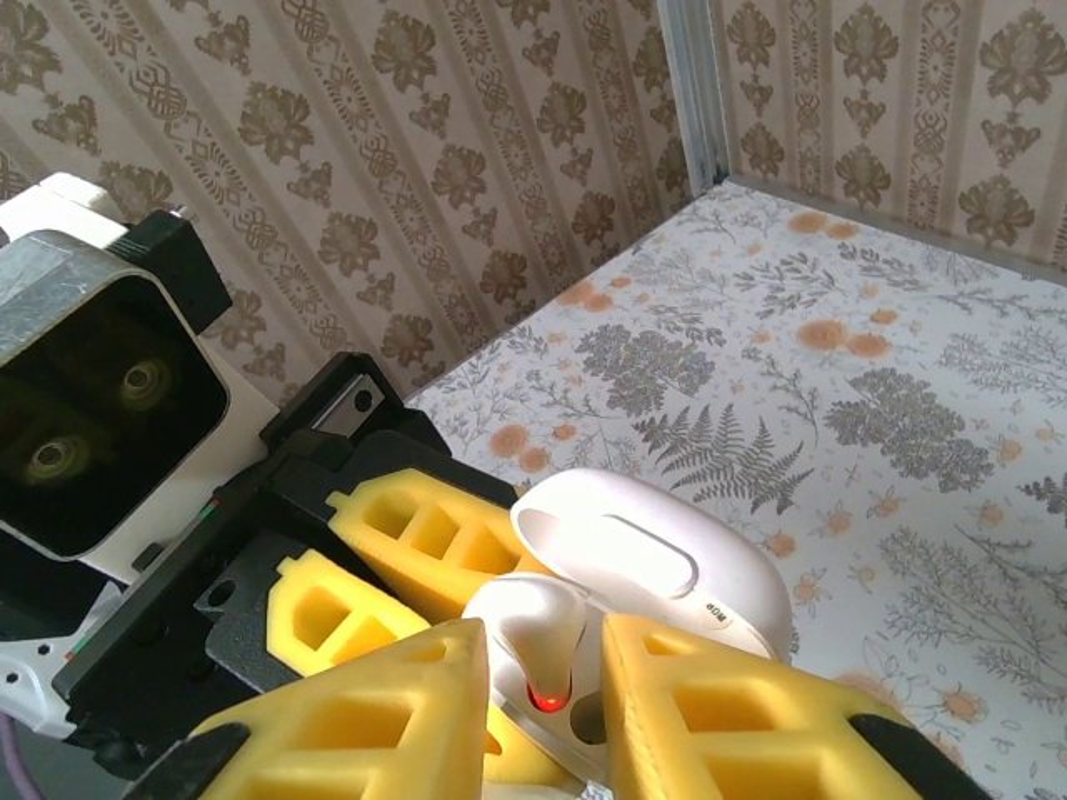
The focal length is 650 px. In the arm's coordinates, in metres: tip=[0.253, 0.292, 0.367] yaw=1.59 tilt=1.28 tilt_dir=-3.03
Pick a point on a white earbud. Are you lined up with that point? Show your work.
White earbud: at (542, 640)
Going straight down, the gripper lands at: (546, 647)
Offset right in the image ~ 0.000 m
Offset up in the image ~ 0.000 m
Image right, in the arm's axes = (cos(yaw), sin(yaw)) = (cos(1.59), sin(1.59)) = (-0.019, 1.000)
Image up, in the arm's axes = (-sin(yaw), cos(yaw)) = (-1.000, -0.019)
Move = offset right * image right + offset up * image up = 0.000 * (-0.019, 1.000) + 0.000 * (-1.000, -0.019) = (0.000, 0.000) m
Goal = tip + move = (0.253, 0.292) + (0.000, 0.000) = (0.253, 0.292) m
Length of the move = sqrt(0.000**2 + 0.000**2) = 0.000 m
Lined up (within 0.02 m)? 0.000 < 0.02, so yes
